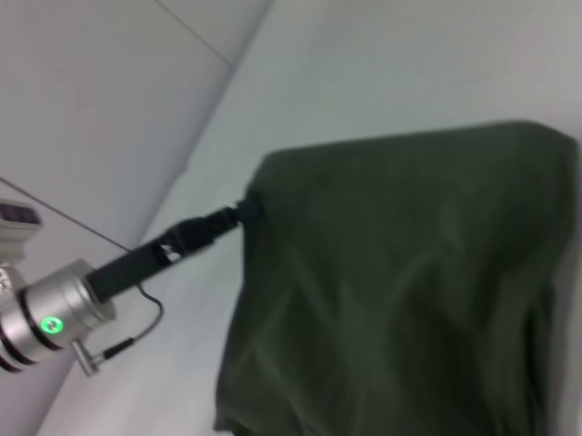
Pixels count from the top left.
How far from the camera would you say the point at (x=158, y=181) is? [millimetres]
around 935 mm
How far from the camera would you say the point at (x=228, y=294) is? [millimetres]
around 577 mm
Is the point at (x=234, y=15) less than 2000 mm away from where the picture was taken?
yes
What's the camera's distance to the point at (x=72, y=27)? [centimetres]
around 85.1 cm
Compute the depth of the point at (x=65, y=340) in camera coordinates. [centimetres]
around 40.4 cm
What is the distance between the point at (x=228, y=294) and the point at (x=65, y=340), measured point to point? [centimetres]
around 19.9 cm
